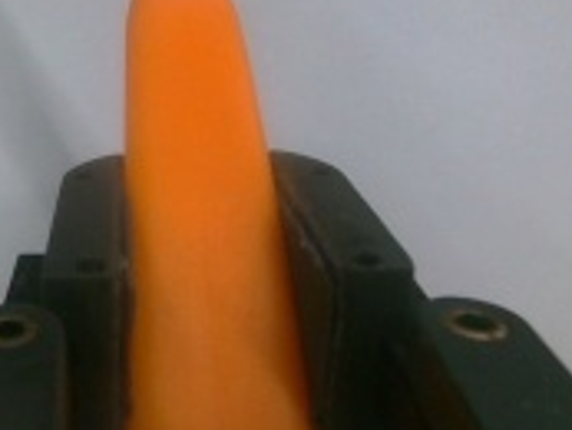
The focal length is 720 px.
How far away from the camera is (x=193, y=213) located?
3.58 inches

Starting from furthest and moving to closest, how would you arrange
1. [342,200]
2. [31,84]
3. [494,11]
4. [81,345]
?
[494,11]
[31,84]
[342,200]
[81,345]

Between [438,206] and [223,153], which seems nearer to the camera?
[223,153]

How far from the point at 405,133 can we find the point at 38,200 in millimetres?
118

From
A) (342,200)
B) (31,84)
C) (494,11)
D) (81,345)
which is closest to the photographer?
(81,345)

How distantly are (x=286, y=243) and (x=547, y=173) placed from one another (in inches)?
6.69

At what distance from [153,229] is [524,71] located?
0.729 feet

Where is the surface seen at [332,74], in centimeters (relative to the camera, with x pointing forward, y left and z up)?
(24.8, -1.4, 4.7)

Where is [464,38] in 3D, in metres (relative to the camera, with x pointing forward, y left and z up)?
(0.286, -0.065, 0.067)

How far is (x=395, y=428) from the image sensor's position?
0.079m

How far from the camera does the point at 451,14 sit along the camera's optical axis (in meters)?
0.295

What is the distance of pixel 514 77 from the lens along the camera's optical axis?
276 mm

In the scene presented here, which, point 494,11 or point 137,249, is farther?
point 494,11

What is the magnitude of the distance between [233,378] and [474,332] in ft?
0.082

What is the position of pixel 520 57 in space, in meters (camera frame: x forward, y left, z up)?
(0.287, -0.084, 0.059)

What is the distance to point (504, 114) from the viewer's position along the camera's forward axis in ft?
0.850

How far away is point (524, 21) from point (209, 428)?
0.269 metres

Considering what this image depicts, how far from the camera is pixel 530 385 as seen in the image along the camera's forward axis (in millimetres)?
67

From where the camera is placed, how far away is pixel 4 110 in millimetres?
191

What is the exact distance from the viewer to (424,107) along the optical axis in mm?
250

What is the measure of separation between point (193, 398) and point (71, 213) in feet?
0.091

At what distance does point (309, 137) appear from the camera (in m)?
0.222

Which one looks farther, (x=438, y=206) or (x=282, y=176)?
(x=438, y=206)
